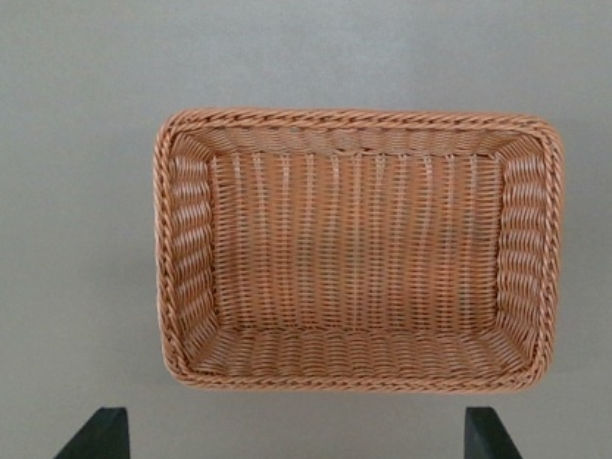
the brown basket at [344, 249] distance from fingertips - 380 mm
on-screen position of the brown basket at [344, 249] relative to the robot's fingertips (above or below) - above
